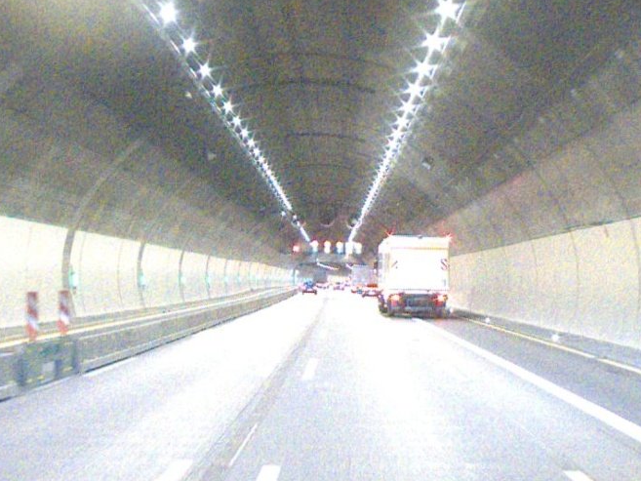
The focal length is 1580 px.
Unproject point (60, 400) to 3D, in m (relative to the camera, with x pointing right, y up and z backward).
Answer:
(-3.27, -1.93, -20.02)

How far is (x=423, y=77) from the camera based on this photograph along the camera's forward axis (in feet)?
155

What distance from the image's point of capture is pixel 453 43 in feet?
126

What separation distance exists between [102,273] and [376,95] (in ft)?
47.3

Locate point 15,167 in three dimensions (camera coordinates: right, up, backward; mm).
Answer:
(-8112, 1860, -42323)

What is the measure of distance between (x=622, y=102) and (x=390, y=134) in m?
36.4

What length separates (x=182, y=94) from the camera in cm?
5112

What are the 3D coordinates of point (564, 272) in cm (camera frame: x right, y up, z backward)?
(798, -100, -5133)

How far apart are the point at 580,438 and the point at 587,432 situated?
0.52m

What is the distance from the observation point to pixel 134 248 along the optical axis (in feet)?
236

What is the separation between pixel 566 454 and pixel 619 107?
19208mm

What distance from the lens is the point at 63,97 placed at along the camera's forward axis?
40635 millimetres

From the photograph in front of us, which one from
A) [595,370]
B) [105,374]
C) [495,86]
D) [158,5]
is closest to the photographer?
[105,374]

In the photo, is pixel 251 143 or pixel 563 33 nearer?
pixel 563 33

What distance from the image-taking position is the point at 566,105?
3704 centimetres

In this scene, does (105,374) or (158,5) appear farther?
(158,5)

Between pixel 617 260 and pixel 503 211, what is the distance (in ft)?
67.3

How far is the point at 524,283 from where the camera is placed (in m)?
62.4

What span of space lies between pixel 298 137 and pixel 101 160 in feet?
80.6

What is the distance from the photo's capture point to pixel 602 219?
42.0m

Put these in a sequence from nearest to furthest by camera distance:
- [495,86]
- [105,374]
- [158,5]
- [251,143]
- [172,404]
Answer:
[172,404], [105,374], [158,5], [495,86], [251,143]

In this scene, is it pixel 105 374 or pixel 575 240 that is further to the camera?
pixel 575 240

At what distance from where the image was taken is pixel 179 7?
37.8 metres
